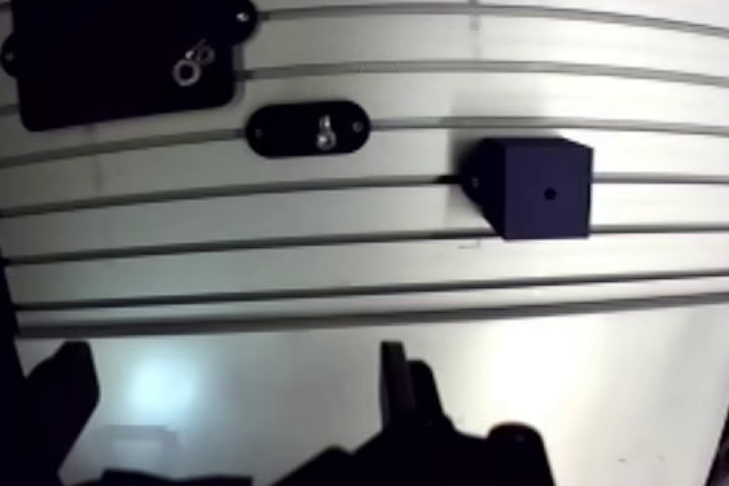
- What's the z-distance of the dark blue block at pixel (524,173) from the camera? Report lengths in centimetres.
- 43.6cm
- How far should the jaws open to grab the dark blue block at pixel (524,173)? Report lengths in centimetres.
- 7.8cm
